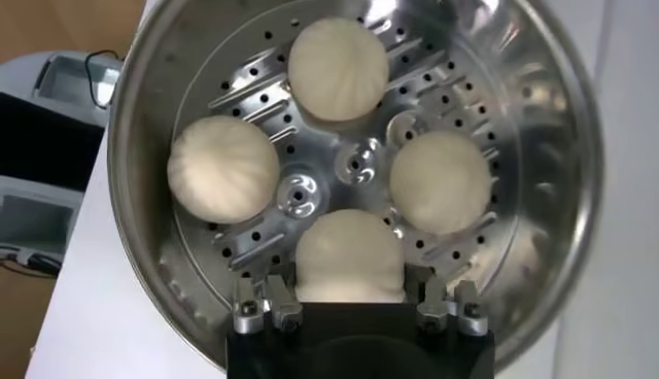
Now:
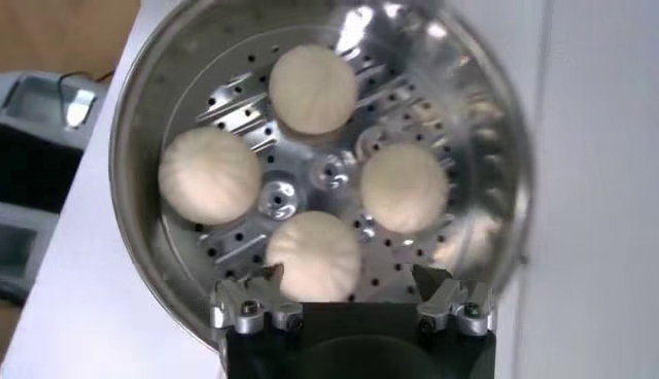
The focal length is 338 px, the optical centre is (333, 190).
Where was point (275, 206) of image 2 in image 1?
[295, 203]
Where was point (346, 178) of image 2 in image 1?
[374, 172]
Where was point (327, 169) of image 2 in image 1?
[353, 161]
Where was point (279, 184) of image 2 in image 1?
[300, 179]
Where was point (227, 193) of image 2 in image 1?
[240, 190]
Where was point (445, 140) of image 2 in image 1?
[489, 126]
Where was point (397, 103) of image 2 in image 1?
[435, 84]
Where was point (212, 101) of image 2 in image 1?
[226, 85]
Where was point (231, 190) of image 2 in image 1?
[245, 186]
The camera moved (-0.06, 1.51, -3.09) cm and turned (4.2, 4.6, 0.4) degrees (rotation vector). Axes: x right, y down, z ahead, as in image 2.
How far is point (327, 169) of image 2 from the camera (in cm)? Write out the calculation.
In image 1: (353, 161)
Lens distortion: small
Corrected for the turn = (353, 161) rotated by (-4.2, -4.6, -0.4) degrees = (326, 186)
Parallax in y = 186 − 169 = 17 px
Pixels from centre = 186 − 190 = -4 px
Depth = (focal length × move down − pixels from centre × move ahead) ÷ parallax = (338 × 1.51 − (-4) × (-3.09)) ÷ 17 = (510.38 − 12.36) ÷ 17 = 498.02 ÷ 17 = 29.3 cm
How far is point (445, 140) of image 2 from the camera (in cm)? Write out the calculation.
In image 1: (489, 126)
Lens distortion: small
Corrected for the turn = (489, 126) rotated by (-4.2, -4.6, -0.4) degrees = (455, 152)
Parallax in y = 152 − 140 = 12 px
Pixels from centre = 152 − 190 = -38 px
Depth = (focal length × move down − pixels from centre × move ahead) ÷ parallax = (338 × 1.51 − (-38) × (-3.09)) ÷ 12 = (510.38 − 117.42) ÷ 12 = 392.96 ÷ 12 = 32.7 cm
